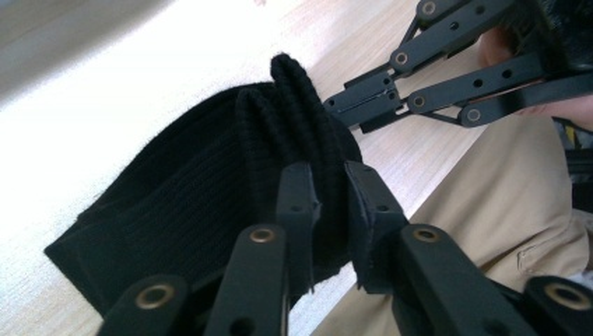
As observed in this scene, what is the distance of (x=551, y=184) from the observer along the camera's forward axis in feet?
1.042

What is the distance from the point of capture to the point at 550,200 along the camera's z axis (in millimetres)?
316

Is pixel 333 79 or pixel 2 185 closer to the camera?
pixel 2 185

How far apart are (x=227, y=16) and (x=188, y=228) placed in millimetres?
105

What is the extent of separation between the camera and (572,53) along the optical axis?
0.358 feet

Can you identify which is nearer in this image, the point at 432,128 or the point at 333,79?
the point at 333,79

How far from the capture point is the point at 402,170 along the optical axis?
0.189 m

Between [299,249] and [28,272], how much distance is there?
120mm

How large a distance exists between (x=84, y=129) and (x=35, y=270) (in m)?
0.060

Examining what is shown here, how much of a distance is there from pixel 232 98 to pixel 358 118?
0.061 metres

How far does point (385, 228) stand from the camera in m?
0.073

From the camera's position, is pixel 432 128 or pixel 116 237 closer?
pixel 116 237

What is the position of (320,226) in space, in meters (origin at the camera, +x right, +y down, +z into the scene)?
(0.007, 0.018, 0.094)

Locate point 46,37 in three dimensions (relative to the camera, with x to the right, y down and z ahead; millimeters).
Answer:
(-103, -54, 124)

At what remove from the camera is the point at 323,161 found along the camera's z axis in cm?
10.4

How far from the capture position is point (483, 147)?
299 millimetres

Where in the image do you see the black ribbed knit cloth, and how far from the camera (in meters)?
(210, 189), 0.124 meters

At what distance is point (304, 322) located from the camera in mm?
164
